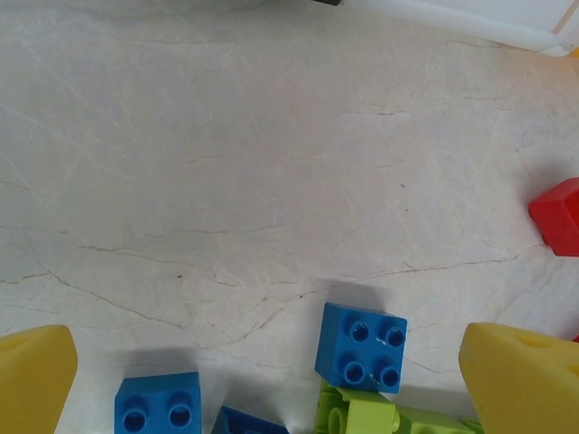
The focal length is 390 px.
### How far apart are the fingertips and the blue brick @ 235,418? Report lengths in cm. Reply in plain English.
The distance from the fingertips to the blue brick @ 235,418 is 7.9 cm.

### Relative to my fingertips, how far to the side is the blue lego @ 362,341? Report lengths in cm. Reply in plain English.
Seen from the wrist camera, the blue lego @ 362,341 is offset from the fingertips by 3.9 cm right.

### What advance is still needed to bring the fingertips level with the blue lego @ 362,341? Report lengths in cm. Reply in plain English.
Along the tool axis, the blue lego @ 362,341 sits beyond the tool tip by 4.7 cm.

